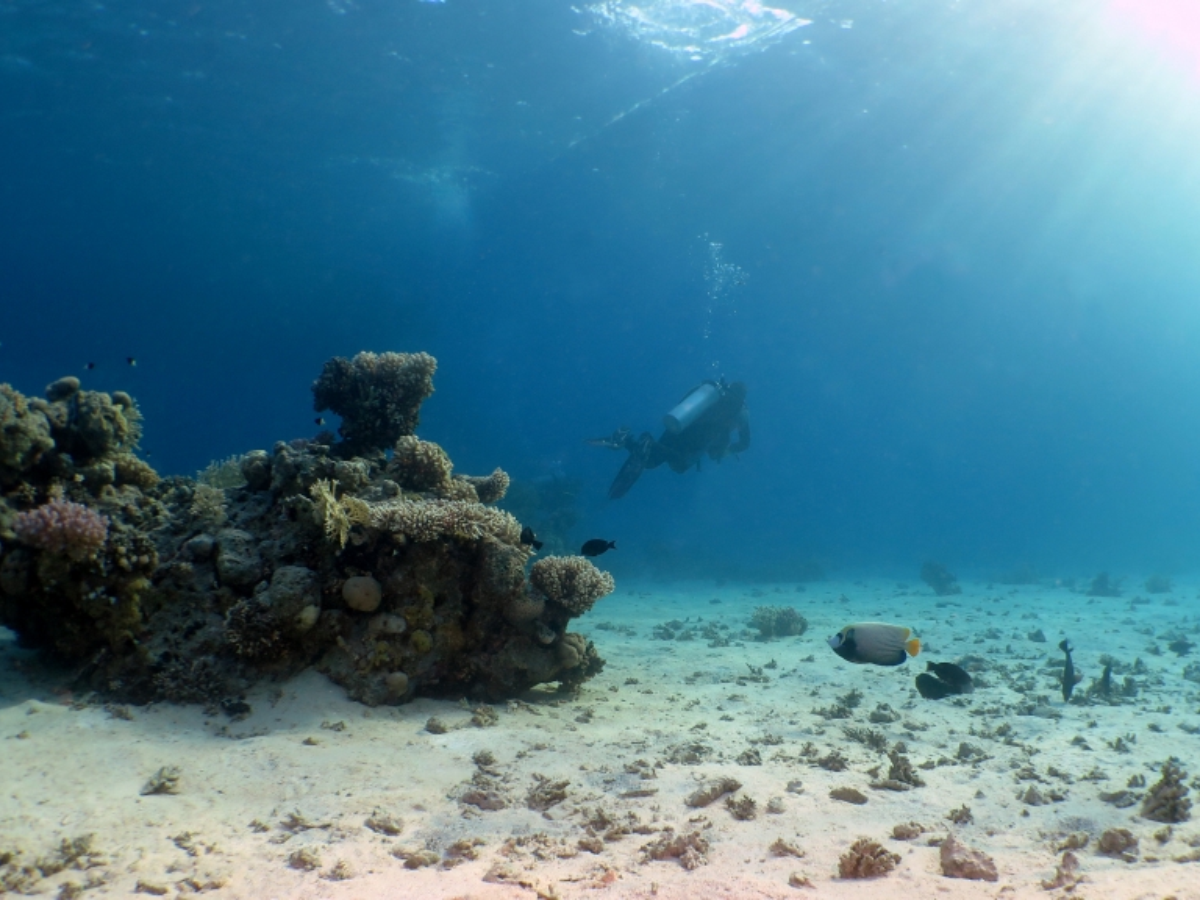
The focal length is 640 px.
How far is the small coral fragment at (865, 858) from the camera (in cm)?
368.9
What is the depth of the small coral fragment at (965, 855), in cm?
371.9
